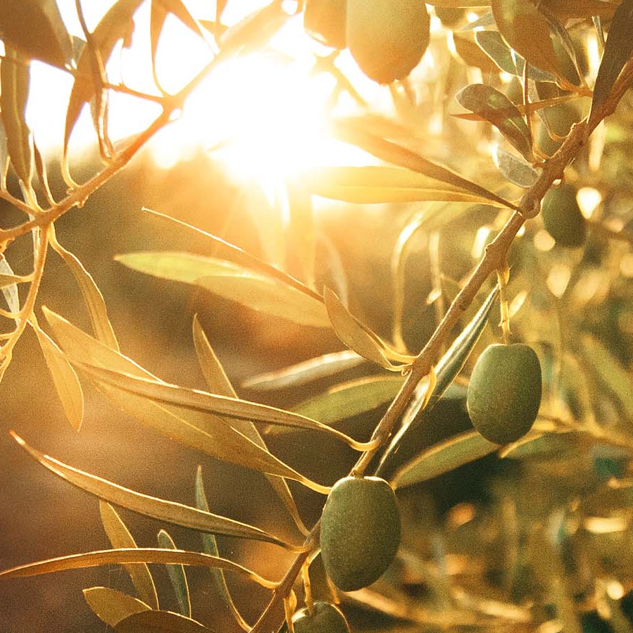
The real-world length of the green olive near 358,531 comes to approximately 2 cm.
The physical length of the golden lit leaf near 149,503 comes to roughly 6 cm.
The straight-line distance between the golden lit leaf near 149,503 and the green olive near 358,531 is 4 cm.
